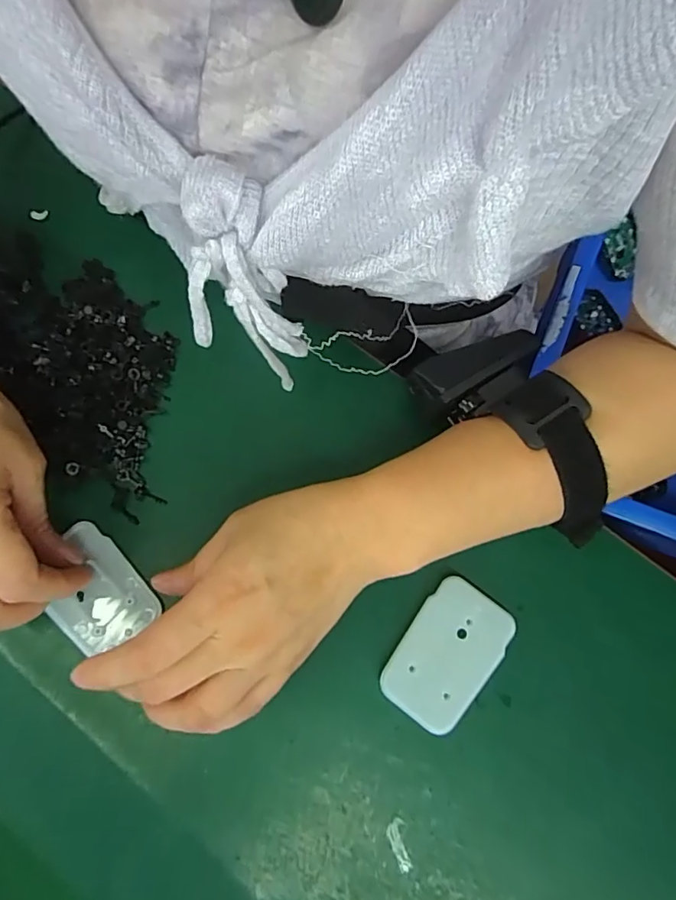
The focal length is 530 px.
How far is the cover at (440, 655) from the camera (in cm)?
26.4
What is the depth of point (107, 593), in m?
0.27
